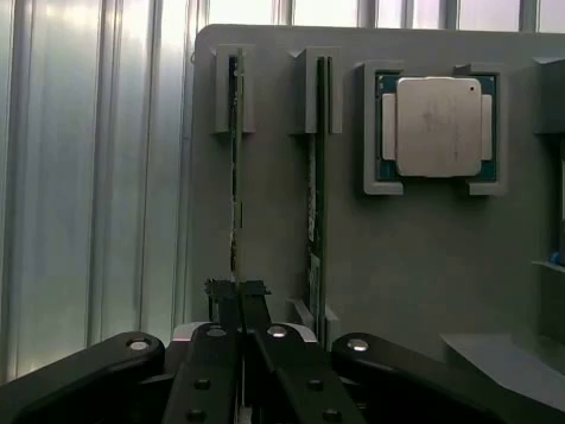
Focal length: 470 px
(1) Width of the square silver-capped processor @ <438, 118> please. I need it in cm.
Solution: About 3.7 cm, judging by the image.
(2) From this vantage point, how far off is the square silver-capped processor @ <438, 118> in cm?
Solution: Maybe 20.0 cm.
